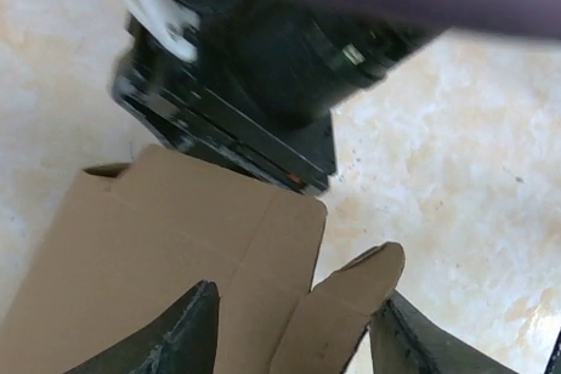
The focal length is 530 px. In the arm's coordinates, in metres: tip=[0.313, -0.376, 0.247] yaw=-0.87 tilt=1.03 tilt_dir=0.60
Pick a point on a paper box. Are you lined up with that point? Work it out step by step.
Paper box: at (171, 241)
Where the gripper would land if lowered straight down: (238, 306)
Offset right in the image ≈ -0.037 m
Offset up in the image ≈ 0.022 m
Image right, in the arm's axes = (cos(yaw), sin(yaw)) = (cos(-0.87), sin(-0.87)) = (0.645, -0.764)
Image up, in the arm's axes = (-sin(yaw), cos(yaw)) = (0.764, 0.645)
Move = offset right * image right + offset up * image up = -0.037 * (0.645, -0.764) + 0.022 * (0.764, 0.645) = (-0.007, 0.042) m
New position = tip + move = (0.313, -0.376) + (-0.007, 0.042) = (0.306, -0.334) m
Distance to move = sqrt((-0.007)^2 + 0.042^2) = 0.043 m
Lined up (within 0.02 m)? 0.043 >= 0.02, so no
